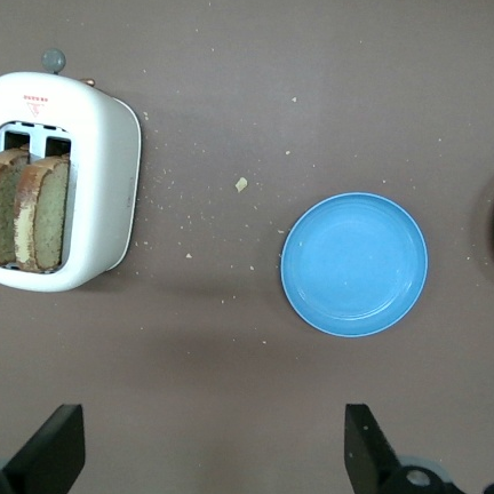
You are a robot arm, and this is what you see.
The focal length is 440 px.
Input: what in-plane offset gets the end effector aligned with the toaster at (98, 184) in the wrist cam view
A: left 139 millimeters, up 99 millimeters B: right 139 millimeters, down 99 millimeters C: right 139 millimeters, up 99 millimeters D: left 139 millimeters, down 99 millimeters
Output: A
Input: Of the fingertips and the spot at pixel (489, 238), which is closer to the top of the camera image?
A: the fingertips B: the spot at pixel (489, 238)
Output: B
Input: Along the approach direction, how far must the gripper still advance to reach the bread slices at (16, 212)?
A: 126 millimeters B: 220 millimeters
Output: B
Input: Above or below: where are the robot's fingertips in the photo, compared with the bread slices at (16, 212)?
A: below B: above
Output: A
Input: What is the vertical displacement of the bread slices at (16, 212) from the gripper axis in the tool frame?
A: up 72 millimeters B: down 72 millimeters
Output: A
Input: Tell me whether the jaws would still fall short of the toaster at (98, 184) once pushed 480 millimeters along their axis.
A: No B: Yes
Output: A
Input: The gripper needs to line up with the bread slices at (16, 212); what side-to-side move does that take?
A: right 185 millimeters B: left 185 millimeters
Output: B
